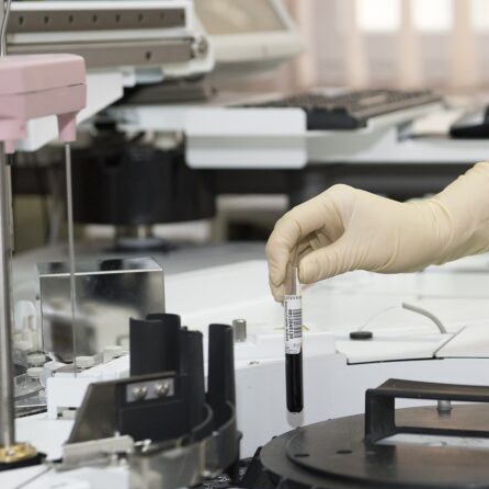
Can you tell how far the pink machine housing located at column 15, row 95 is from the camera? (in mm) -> Around 1305mm.
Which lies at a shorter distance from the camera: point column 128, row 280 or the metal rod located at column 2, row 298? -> The metal rod located at column 2, row 298.
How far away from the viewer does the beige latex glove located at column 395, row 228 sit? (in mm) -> Around 1767mm.
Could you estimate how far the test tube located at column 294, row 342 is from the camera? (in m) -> Around 1.521m.
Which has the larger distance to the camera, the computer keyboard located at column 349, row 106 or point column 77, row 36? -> The computer keyboard located at column 349, row 106.
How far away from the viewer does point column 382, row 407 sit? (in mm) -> Around 1419mm.
